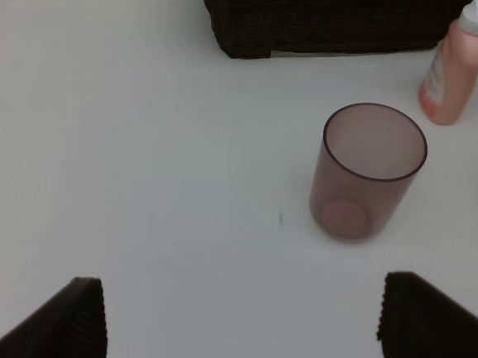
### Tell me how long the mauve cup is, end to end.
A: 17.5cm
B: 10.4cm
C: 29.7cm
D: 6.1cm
B

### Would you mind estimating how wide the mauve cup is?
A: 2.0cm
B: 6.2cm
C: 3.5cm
B

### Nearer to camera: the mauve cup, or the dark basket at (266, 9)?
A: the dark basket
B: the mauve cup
B

